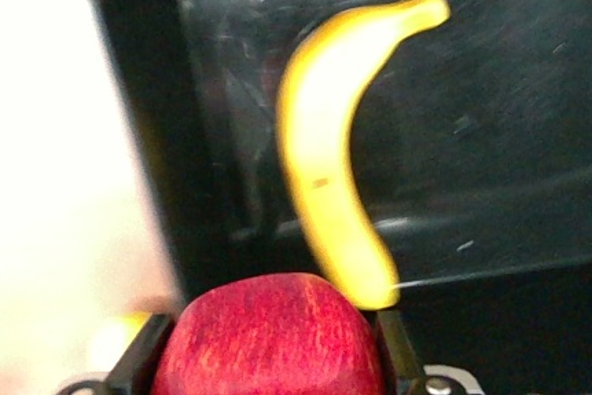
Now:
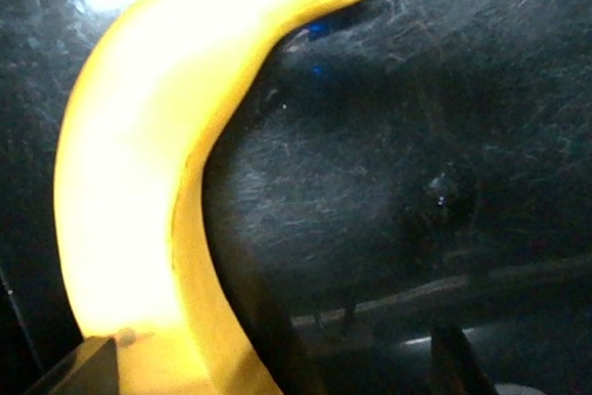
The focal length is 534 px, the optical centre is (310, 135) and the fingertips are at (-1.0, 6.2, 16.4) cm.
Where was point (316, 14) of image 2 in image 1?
[419, 31]
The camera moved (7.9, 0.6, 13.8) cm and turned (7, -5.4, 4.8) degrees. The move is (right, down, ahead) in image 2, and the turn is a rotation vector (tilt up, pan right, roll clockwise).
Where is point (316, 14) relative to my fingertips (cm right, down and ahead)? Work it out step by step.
In image 1: (419, 31)
Lens distortion: small
With the camera's turn undone = (419, 31) rotated by (-7, 5.4, -4.8) degrees = (464, 85)
Shift in x = 464 - 316 = 148 px
Pixels from centre = 464 - 310 = 154 px
Depth = (focal length · move right - pixels from centre · move ahead) / shift = (534 · 7.9 - 154 · 13.8) / 148 = (4218.6 - 2125.2) / 148 = 2093.4 / 148 = 14.1 cm
Right of the camera = (x - centre x) · depth / focal length = (316 - 310) · 14.1 / 534 = 0.2 cm
Down from the camera = (y - centre y) · depth / focal length = (14 - 135) · 14.1 / 534 = -3.2 cm
Offset = (right, down, depth) - fingertips = (0.2, -3.2, 14.1) - (-1.0, 6.2, 16.4) = (1.2, -9.4, -2.3) cm
Would the fingertips close on that exact spot? no
